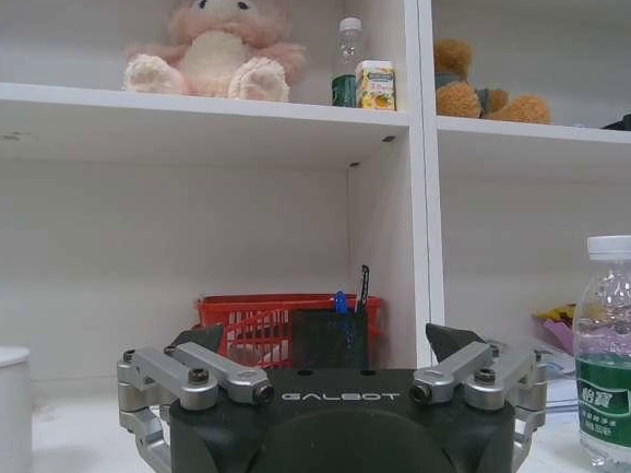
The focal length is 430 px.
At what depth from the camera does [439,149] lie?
609 millimetres

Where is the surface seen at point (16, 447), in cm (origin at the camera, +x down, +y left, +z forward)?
(14.8, 21.0, 29.3)

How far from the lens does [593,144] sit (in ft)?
1.991

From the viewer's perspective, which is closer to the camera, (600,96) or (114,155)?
(114,155)

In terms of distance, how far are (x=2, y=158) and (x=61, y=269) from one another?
0.183m

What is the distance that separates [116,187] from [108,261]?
0.376 feet

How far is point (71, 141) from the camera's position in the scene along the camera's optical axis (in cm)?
54.1

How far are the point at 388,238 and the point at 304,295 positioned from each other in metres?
0.191

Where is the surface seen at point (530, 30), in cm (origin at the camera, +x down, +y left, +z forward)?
(-42.0, -43.6, 86.8)

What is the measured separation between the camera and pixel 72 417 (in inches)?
17.51

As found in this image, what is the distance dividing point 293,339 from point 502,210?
0.534m

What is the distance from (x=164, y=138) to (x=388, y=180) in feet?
0.978

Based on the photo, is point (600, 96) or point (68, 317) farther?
point (600, 96)

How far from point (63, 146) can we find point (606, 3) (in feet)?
3.288

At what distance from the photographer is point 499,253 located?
2.655 ft

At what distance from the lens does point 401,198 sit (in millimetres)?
541

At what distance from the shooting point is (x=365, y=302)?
459 mm

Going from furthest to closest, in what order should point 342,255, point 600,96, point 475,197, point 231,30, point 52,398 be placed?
point 600,96 > point 475,197 > point 342,255 > point 231,30 > point 52,398

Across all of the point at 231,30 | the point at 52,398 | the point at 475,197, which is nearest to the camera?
the point at 52,398

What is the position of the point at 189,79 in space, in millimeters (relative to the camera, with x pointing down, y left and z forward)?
(-208, 166, 556)

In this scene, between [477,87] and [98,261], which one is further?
[477,87]

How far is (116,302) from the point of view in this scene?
0.636m

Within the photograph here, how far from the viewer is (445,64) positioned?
695 mm
